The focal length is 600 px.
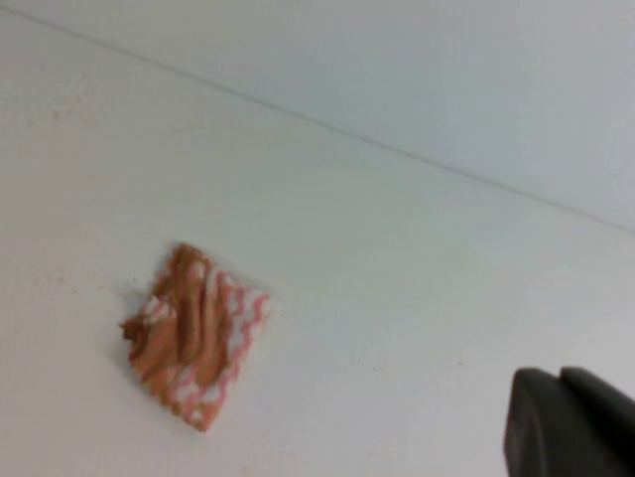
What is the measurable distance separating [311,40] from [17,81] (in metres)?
0.255

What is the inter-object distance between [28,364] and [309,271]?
8.58 inches

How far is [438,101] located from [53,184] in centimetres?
32.3

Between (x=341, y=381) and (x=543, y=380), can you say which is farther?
(x=341, y=381)

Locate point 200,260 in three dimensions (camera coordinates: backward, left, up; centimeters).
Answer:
(-47.0, 8.5, -1.2)

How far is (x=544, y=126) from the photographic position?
1.649ft

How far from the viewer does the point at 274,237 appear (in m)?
0.504

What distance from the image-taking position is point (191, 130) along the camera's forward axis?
53.4cm

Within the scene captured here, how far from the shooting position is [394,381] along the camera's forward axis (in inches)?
18.50

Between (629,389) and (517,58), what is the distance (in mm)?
290

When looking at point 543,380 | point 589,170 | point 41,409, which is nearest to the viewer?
point 543,380

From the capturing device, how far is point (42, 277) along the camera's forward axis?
0.450m

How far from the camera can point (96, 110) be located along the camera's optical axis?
0.523 m

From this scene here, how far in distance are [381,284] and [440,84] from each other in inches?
6.75

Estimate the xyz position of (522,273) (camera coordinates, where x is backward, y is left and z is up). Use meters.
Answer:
(-0.538, -0.190, -0.025)

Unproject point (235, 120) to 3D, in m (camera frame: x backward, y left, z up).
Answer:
(-0.548, 0.067, 0.114)

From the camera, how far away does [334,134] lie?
1.852ft

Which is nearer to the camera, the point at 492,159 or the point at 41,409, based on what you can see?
the point at 41,409

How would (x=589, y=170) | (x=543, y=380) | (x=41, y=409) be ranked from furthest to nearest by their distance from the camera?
(x=589, y=170) > (x=41, y=409) > (x=543, y=380)

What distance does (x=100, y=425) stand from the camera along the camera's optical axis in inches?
16.27

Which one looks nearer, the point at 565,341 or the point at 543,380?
the point at 543,380

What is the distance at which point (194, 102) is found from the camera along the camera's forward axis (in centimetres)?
54.8

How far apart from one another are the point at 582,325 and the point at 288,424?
0.275 meters
